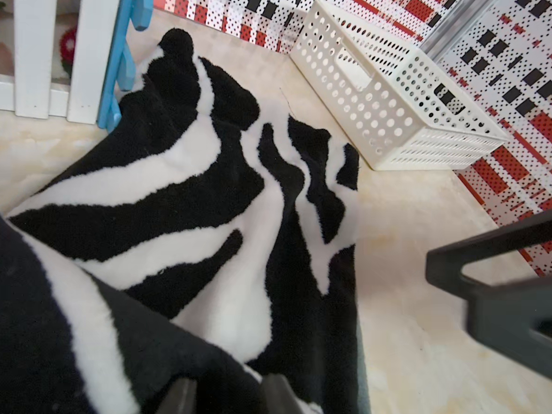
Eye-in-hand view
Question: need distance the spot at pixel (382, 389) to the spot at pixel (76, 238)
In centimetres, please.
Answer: Estimated: 22.3 centimetres.

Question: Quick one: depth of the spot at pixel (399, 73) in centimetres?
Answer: The depth is 72.2 centimetres.

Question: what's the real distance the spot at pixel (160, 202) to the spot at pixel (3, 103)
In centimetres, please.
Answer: 11.5 centimetres or so.

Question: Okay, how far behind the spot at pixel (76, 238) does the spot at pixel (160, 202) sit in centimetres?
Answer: It's 5.1 centimetres farther away.

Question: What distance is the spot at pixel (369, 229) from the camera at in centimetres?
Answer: About 35.1 centimetres from the camera.

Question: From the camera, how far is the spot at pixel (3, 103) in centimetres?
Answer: It's roughly 17.7 centimetres from the lens.

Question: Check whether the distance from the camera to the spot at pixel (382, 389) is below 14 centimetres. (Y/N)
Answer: N

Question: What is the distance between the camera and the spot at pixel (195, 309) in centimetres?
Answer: 17.1 centimetres, roughly.

